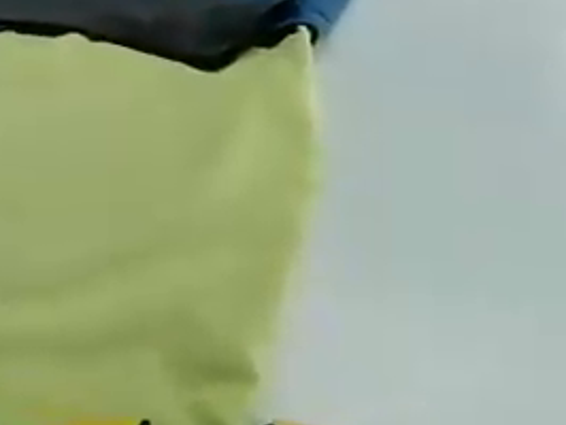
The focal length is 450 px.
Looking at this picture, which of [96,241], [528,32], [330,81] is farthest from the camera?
[528,32]

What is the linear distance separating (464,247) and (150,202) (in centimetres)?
12.3

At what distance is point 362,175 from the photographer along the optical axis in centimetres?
18.4

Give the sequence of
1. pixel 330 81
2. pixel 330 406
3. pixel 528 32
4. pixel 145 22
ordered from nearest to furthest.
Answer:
pixel 330 406
pixel 330 81
pixel 145 22
pixel 528 32

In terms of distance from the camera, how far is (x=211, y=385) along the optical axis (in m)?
0.123

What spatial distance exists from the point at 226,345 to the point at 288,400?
26mm

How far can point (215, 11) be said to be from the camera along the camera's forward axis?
264mm

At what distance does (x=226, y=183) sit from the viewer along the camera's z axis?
17.4 centimetres

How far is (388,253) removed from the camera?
0.159m

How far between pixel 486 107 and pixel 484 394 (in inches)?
6.23

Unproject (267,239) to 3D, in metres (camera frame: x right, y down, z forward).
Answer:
(-0.006, 0.009, 0.159)

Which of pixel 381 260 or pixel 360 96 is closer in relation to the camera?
pixel 381 260

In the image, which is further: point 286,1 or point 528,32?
point 528,32

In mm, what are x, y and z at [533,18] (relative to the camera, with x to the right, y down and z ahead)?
(232, -170, 330)

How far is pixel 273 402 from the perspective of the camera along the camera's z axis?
0.122m

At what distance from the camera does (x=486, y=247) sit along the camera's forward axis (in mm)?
164

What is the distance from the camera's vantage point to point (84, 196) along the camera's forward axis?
0.166 meters

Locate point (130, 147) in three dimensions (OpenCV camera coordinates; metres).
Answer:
(-0.066, -0.029, 0.186)

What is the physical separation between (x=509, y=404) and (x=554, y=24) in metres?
0.356

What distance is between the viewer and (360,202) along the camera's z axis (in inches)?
6.86

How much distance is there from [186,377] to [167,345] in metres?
0.012

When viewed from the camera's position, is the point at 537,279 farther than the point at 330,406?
Yes
